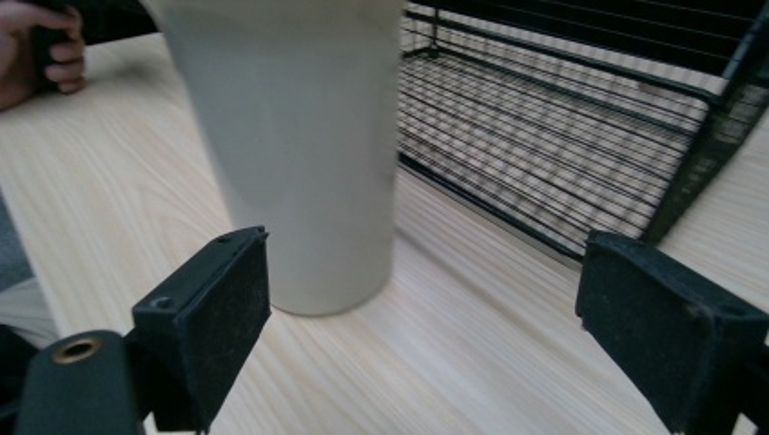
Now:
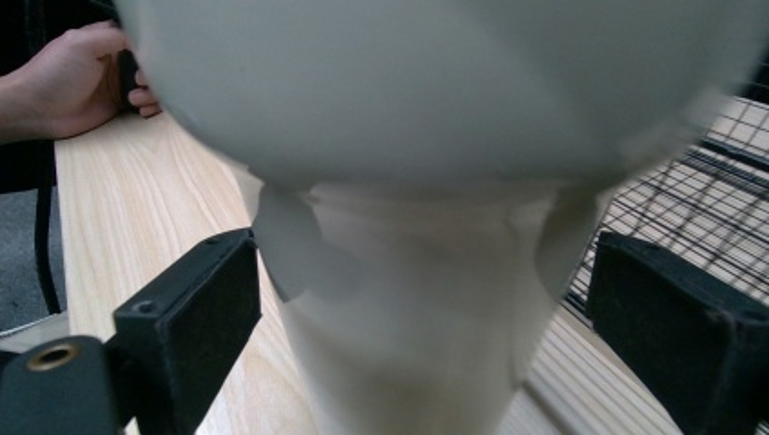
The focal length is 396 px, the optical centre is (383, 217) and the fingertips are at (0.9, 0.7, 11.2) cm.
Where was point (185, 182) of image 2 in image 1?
[119, 142]
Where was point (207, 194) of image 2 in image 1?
[142, 150]
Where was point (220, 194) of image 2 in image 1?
[158, 153]
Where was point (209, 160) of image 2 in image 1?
[139, 124]
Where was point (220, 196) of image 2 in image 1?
[159, 155]
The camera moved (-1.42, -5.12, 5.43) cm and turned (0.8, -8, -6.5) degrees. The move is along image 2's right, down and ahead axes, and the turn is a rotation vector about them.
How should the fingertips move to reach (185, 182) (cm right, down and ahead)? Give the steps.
In image 1: (119, 142)
Lens distortion: small
With the camera's turn undone = (119, 142) rotated by (-0.8, 8, 6.5) degrees = (202, 129)
Shift in y = 129 − 182 = -53 px
Pixels from centre = 129 − 217 = -88 px
Depth = (focal length × move down − pixels from centre × move ahead) ÷ shift = (396 × (-5.12) − (-88) × 5.43) ÷ (-53) = (-2027.52 − (-477.84)) ÷ (-53) = -1549.68 ÷ (-53) = 29.2 cm
Right of the camera = (x − centre x) × depth ÷ focal length = (185 − 383) × 29.2 ÷ 396 = -14.6 cm
Down from the camera = (y − centre y) × depth ÷ focal length = (182 − 217) × 29.2 ÷ 396 = -2.6 cm
Offset = (right, down, depth) − fingertips = (-14.6, -2.6, 29.2) − (0.9, 0.7, 11.2) = (-15.5, -3.3, 18.0) cm
Between the fingers? no
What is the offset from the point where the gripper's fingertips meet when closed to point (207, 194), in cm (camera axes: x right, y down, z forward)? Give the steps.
In image 1: (142, 150)
Lens distortion: small
With the camera's turn undone = (142, 150) rotated by (-0.8, 8, 6.5) degrees = (221, 138)
Shift in y = 138 − 194 = -56 px
Pixels from centre = 138 − 217 = -79 px
Depth = (focal length × move down − pixels from centre × move ahead) ÷ shift = (396 × (-5.12) − (-79) × 5.43) ÷ (-56) = (-2027.52 − (-428.97)) ÷ (-56) = -1598.55 ÷ (-56) = 28.5 cm
Right of the camera = (x − centre x) × depth ÷ focal length = (207 − 383) × 28.5 ÷ 396 = -12.7 cm
Down from the camera = (y − centre y) × depth ÷ focal length = (194 − 217) × 28.5 ÷ 396 = -1.7 cm
Offset = (right, down, depth) − fingertips = (-12.7, -1.7, 28.5) − (0.9, 0.7, 11.2) = (-13.6, -2.4, 17.3) cm
Between the fingers? no
